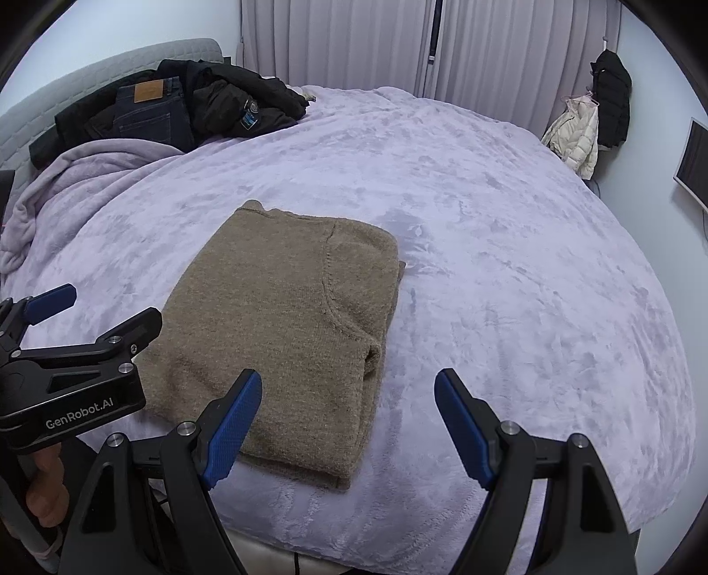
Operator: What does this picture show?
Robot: It shows a gripper's view of a bedroom, with a brown knitted item on a bed and other clothes around the room.
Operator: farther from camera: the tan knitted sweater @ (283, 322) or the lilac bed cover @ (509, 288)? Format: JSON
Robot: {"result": "lilac bed cover"}
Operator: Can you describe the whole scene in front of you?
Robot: I see a bed with a pale lilac cover, and a brown knitted garment lies folded on it. Dark clothes, including a pair of jeans, are piled near the headboard, and grey curtains hang behind the bed. Gripper fingers with blue pads are in the foreground, another gripper is at the left, and jackets hang by the wall on the right.
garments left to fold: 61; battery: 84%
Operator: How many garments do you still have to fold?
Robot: 61 garments
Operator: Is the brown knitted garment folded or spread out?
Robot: It is folded.
